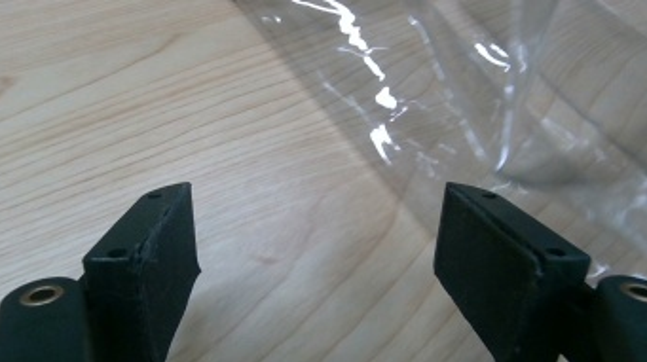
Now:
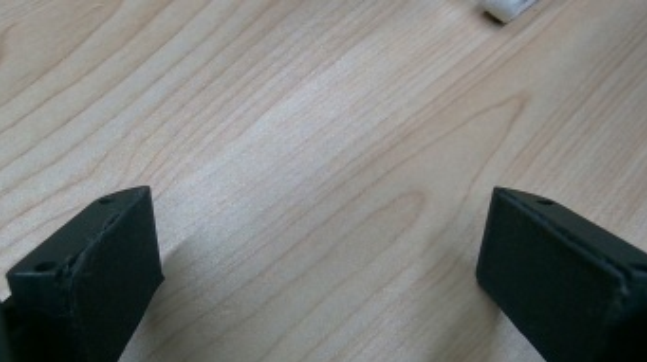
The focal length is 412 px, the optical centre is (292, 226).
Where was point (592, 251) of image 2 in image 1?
on the gripper
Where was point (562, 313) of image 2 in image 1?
on the gripper
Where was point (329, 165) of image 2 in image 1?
out of view
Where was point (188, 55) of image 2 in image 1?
out of view
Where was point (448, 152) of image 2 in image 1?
out of view
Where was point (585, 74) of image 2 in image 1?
out of view
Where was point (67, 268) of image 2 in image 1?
on the gripper
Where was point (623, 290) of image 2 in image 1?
on the gripper
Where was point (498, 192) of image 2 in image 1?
on the gripper
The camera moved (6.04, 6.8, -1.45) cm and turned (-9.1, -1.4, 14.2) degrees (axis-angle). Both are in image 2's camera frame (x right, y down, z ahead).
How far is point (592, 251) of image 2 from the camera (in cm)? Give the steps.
Match in image 1: it moves with the camera, so can't triangulate
Depth by eye: about 6.7 cm
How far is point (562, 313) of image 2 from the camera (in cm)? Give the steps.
Match in image 1: it moves with the camera, so can't triangulate
Depth by eye: about 7.2 cm
